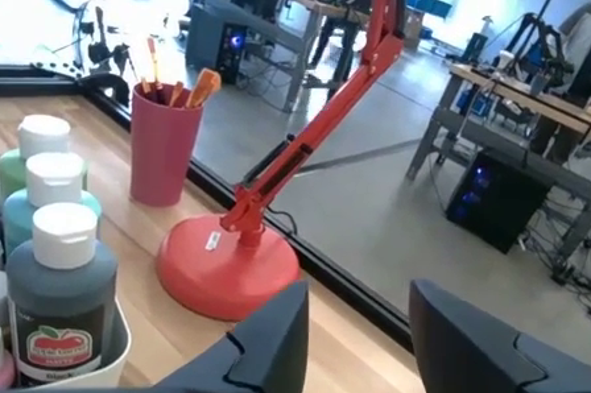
Operator: Estimate the distance between the fingertips and the red cup near (164,125). Report lengths in cm. No need to be exact. Digits only.
Robot: 42
Operator: Estimate the distance between the fingertips and the white cap near (63,219). Report lengths in cm. No need to be exact. Digits only.
Robot: 17
